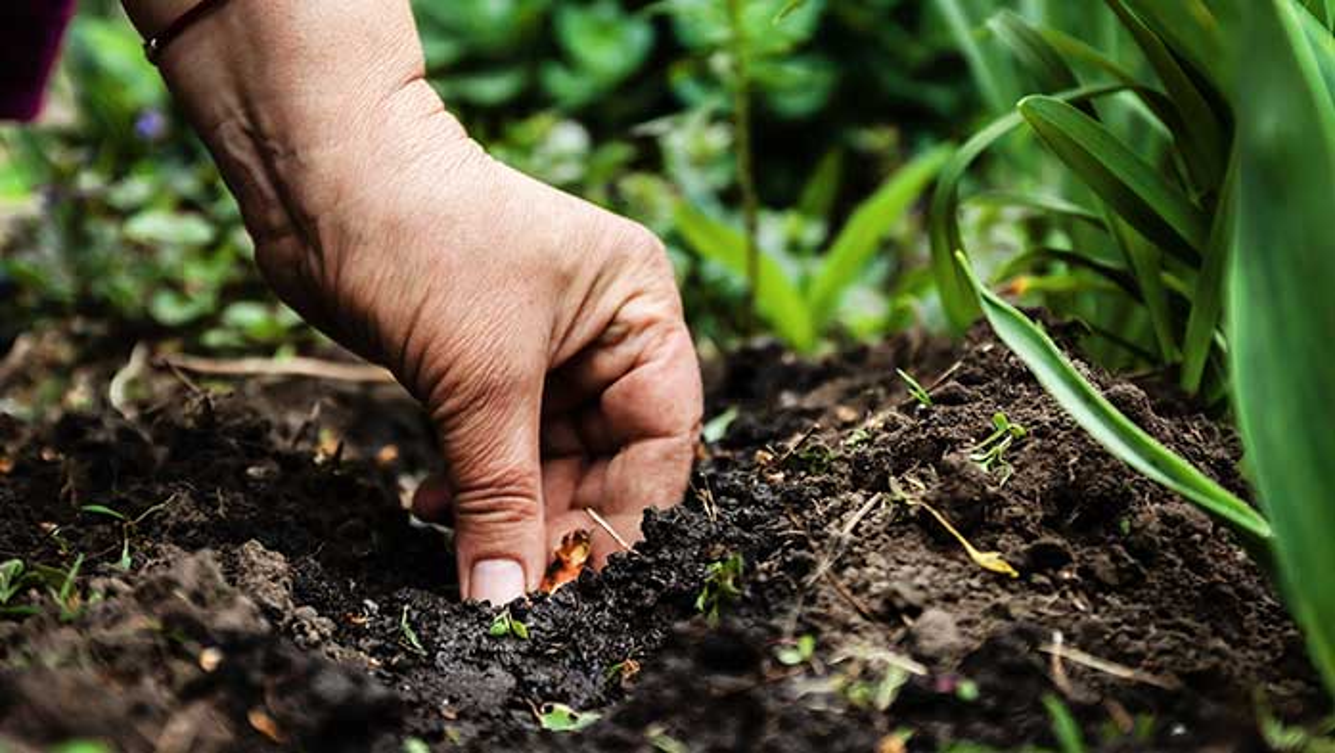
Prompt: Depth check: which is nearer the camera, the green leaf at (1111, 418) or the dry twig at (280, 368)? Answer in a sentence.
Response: The green leaf is closer.

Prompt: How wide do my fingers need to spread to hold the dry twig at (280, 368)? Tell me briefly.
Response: Around 0.7 cm, I'd say.

